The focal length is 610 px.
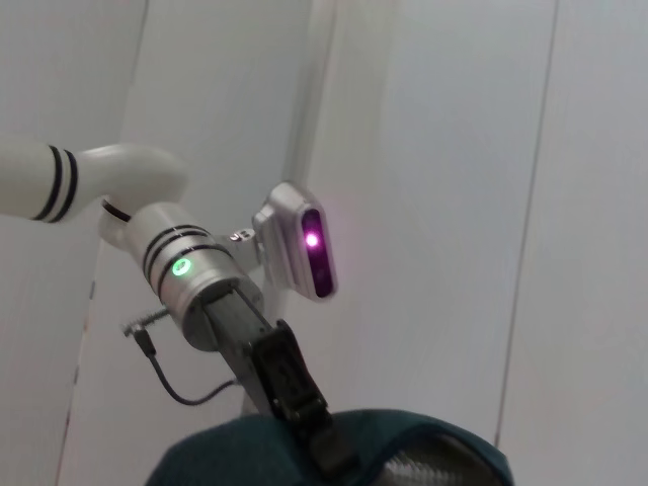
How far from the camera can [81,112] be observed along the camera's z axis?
140.9 cm

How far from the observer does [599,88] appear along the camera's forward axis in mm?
611

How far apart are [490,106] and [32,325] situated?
1157 mm

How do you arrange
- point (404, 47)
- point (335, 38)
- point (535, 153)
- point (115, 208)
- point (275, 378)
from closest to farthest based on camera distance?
point (275, 378)
point (115, 208)
point (535, 153)
point (404, 47)
point (335, 38)

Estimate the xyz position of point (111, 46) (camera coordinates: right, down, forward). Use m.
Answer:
(-0.500, -0.453, 1.410)

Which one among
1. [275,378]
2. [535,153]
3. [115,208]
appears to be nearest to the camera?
[275,378]

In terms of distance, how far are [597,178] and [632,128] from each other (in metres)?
0.055

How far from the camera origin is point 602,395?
556 millimetres

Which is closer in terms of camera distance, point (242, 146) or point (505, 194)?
point (505, 194)

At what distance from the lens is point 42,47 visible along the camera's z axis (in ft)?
4.510

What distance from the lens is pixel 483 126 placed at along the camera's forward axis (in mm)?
766

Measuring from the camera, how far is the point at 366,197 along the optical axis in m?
1.025

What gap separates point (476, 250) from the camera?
739 millimetres

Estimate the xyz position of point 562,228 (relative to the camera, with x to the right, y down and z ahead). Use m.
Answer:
(0.235, -0.017, 0.626)

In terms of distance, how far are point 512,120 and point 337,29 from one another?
2.159 feet

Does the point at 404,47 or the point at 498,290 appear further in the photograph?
the point at 404,47

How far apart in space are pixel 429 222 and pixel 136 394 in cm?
97.5

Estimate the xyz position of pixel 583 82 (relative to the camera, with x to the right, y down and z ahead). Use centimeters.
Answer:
(25.7, -16.5, 63.0)

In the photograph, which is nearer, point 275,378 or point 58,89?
point 275,378

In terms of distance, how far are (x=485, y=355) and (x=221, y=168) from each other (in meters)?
0.930

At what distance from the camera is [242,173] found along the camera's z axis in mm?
1469

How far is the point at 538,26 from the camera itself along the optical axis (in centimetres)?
70.5

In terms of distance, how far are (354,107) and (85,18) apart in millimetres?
703
